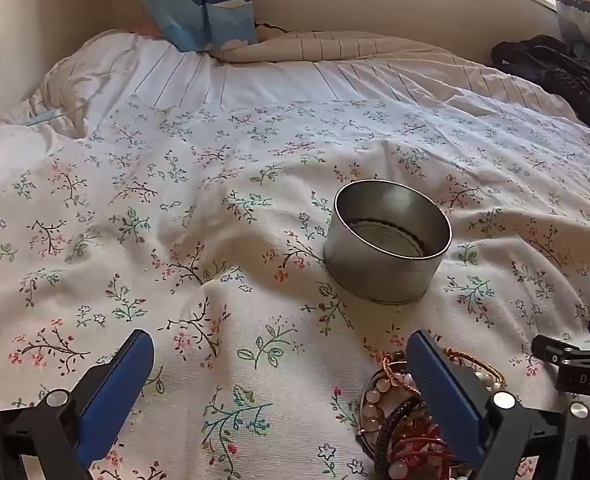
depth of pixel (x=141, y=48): 61.5 cm
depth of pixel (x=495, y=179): 32.4 cm
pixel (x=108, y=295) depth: 22.4 cm
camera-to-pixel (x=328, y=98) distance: 58.7 cm
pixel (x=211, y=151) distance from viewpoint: 42.1 cm
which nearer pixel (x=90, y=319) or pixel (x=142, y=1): Pixel (x=90, y=319)
